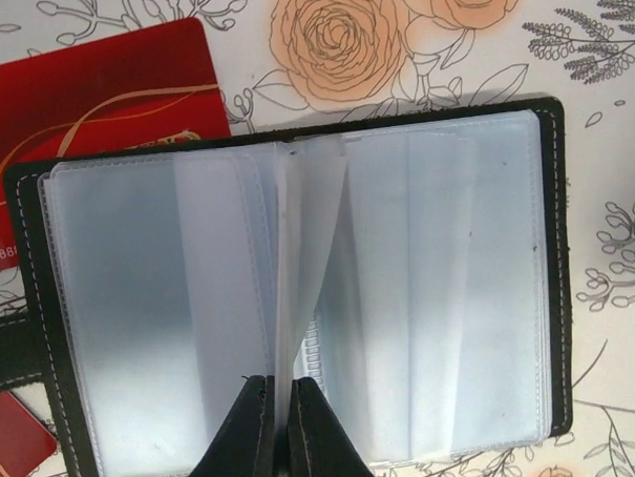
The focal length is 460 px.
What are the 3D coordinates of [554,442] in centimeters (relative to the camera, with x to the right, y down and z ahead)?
(7.7, 6.7, 15.6)

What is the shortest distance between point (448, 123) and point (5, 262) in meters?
0.130

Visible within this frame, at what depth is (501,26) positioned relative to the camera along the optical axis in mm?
134

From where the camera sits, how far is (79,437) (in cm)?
12.2

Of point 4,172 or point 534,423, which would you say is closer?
point 4,172

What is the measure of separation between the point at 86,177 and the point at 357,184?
0.230ft

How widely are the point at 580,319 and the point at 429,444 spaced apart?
0.205ft

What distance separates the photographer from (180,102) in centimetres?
12.3

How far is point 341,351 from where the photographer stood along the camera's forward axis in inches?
5.13

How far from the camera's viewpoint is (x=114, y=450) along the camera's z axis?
0.124m

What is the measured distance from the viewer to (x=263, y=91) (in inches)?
4.97

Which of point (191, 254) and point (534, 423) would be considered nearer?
point (191, 254)

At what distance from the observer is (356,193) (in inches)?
4.83

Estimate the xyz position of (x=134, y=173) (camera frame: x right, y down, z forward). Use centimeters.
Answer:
(-4.6, -1.6, 11.1)

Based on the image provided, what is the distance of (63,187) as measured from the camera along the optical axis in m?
0.109

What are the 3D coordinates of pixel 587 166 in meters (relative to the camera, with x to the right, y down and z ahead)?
(0.081, -0.022, 0.144)

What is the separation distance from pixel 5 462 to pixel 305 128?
0.441 ft

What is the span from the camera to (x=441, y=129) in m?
0.124

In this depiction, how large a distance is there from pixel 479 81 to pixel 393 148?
0.120 ft
